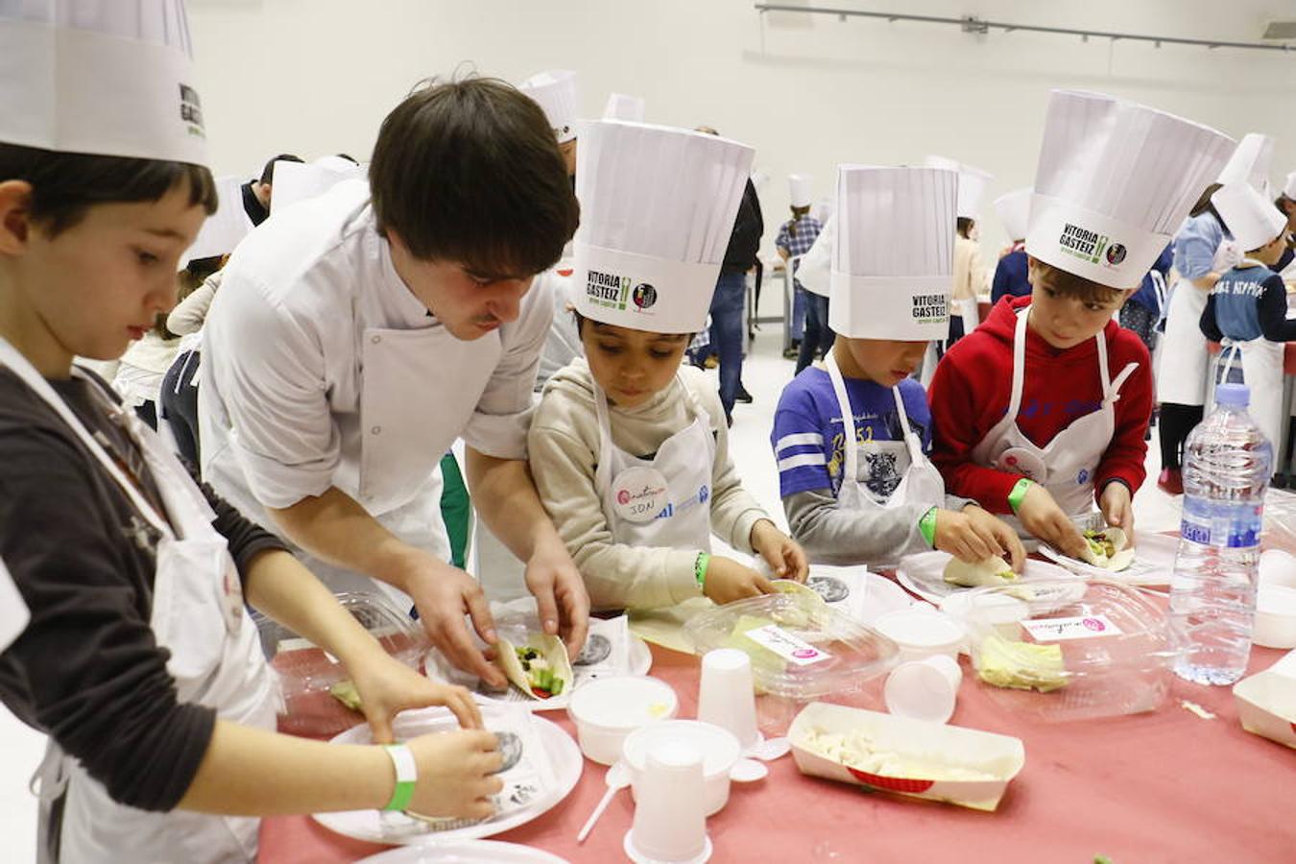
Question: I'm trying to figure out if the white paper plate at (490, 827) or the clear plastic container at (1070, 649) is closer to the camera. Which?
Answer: The white paper plate

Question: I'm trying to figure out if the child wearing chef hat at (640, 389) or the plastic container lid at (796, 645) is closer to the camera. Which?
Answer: The plastic container lid

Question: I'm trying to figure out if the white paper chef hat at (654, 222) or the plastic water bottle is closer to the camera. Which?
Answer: The plastic water bottle

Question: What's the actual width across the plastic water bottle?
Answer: 0.3 ft

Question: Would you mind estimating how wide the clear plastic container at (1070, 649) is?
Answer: 0.5 ft

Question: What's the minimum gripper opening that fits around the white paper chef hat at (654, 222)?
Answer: 0.8 ft

